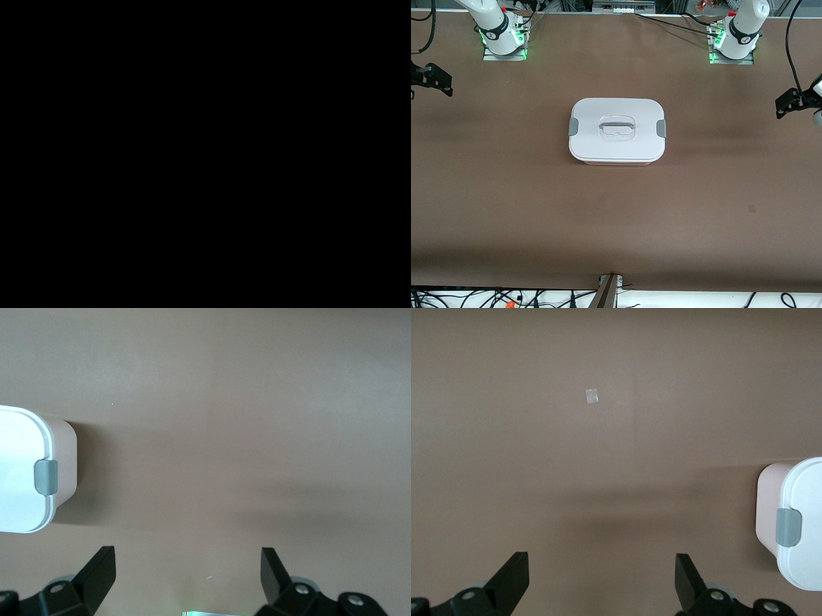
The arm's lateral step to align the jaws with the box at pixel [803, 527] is 13 inches right.
